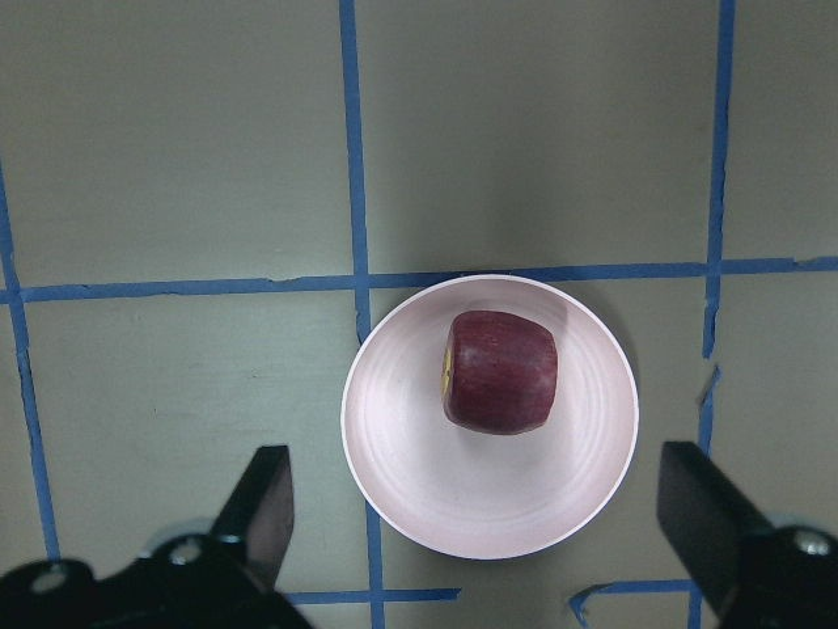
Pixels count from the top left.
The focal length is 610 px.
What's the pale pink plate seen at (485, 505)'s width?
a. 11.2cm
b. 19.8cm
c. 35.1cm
b
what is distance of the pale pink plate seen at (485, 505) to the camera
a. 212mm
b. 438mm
b
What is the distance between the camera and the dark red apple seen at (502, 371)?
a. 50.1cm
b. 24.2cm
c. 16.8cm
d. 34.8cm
d
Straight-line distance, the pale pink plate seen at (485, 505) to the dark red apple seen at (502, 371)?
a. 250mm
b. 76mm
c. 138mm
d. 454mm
c
